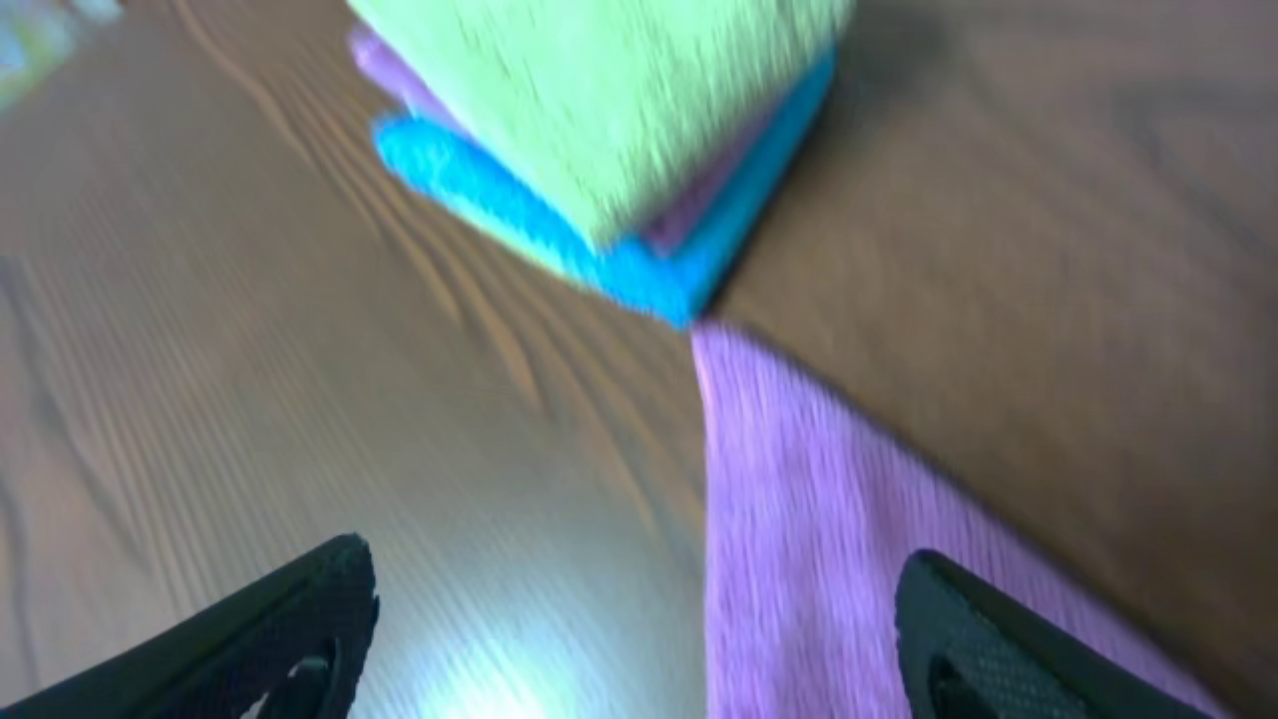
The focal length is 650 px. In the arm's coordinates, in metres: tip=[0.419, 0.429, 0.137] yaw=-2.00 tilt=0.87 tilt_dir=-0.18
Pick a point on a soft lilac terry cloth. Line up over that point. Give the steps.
Soft lilac terry cloth: pixel (827, 500)
Where the gripper would land: (748, 616)
Offset right in the image ≈ 0.029 m
Offset up in the image ≈ 0.037 m
Image right, in the arm's axes = (cos(yaw), sin(yaw)) = (cos(-2.00), sin(-2.00)) = (-0.416, -0.909)
Image up, in the arm's axes = (-sin(yaw), cos(yaw)) = (0.909, -0.416)
Move = offset right · image right + offset up · image up = 0.029 · (-0.416, -0.909) + 0.037 · (0.909, -0.416) = (0.022, -0.042) m
Target = tip + move = (0.419, 0.429) + (0.022, -0.042) = (0.441, 0.387) m
Length of the move = √(0.022² + (-0.042)²) = 0.047 m
Lined up to begin with (within 0.02 m)? 0.047 ≥ 0.02, so no
